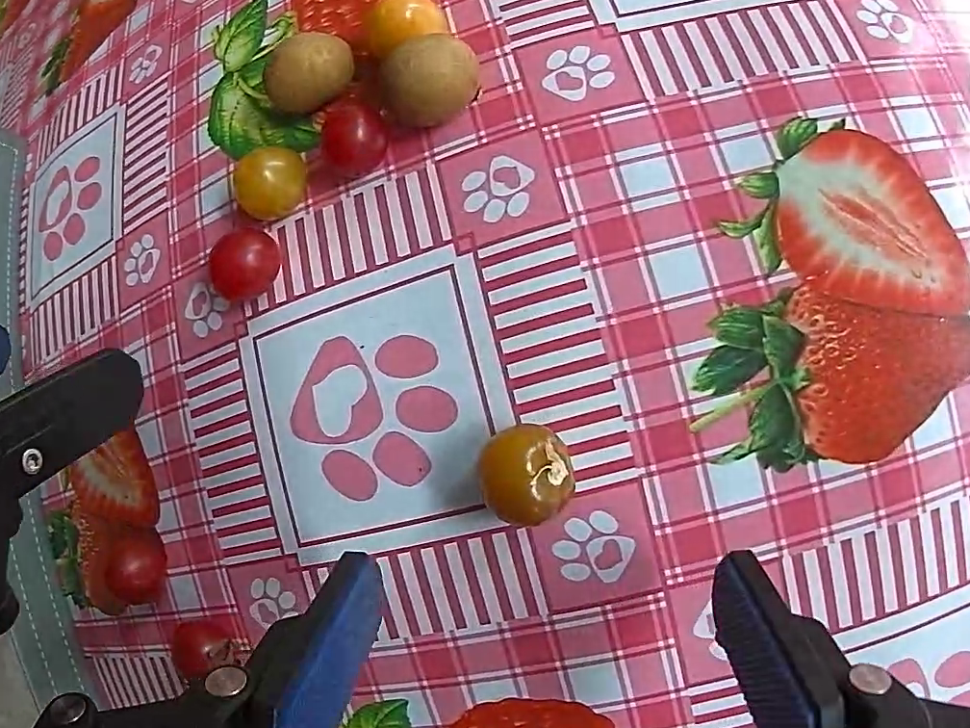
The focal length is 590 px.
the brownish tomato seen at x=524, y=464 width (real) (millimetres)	21
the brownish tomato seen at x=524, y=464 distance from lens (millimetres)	126
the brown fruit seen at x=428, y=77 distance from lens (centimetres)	12.8
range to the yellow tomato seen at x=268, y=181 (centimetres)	14.2
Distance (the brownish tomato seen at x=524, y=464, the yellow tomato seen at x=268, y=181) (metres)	0.104
